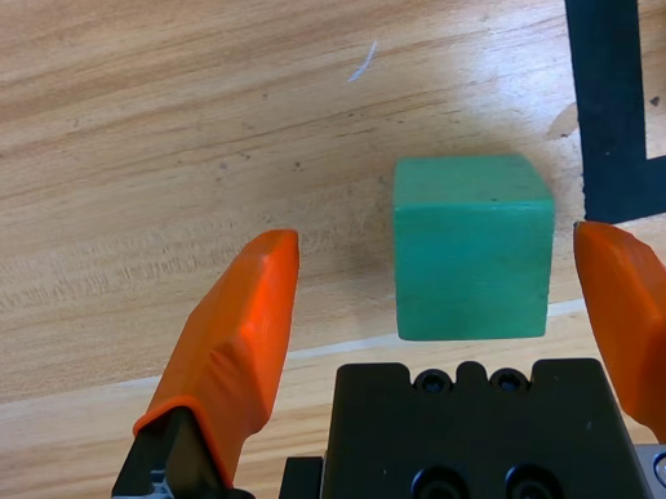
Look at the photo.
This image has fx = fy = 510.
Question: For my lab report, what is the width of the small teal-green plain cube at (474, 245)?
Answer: Roughly 4.0 centimeters.

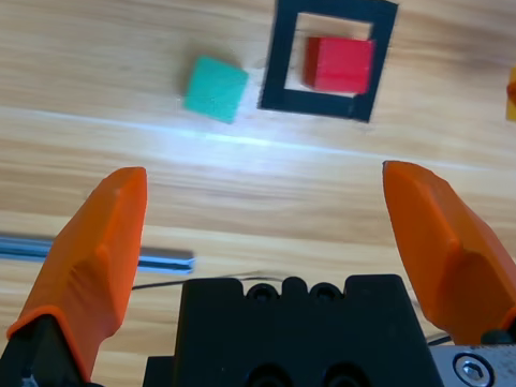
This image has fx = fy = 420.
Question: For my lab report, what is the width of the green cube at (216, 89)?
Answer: Roughly 4.1 centimeters.

